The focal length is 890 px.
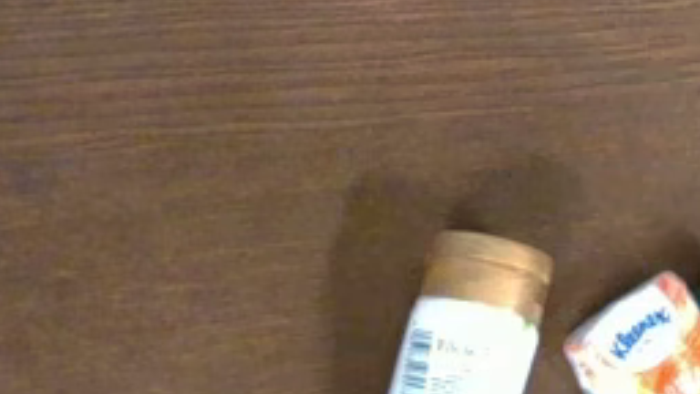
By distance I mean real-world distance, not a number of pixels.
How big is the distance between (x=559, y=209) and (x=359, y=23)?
113mm

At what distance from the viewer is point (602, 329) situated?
0.340 m

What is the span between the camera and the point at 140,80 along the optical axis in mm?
372

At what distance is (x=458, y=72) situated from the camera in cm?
38.1

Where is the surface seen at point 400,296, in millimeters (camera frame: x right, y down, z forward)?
(21, 40, 359)

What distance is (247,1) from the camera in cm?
38.1

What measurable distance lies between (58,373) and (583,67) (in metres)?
0.245

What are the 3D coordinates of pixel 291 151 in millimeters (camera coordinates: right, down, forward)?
(-21, -17, 369)

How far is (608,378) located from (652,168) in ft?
0.328

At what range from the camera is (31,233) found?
35.6cm

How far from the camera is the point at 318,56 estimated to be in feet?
1.242

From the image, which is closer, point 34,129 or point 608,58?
point 34,129

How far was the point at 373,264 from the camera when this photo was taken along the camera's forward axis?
36.1 cm

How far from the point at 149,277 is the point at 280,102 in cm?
8.6

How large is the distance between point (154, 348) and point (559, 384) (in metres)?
0.160

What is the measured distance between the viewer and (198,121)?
1.211 feet

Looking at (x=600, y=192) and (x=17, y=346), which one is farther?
(x=600, y=192)

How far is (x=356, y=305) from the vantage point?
14.05 inches

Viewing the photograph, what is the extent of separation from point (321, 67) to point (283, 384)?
0.422ft

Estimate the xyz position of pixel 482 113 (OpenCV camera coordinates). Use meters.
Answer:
(0.057, -0.035, 0.378)
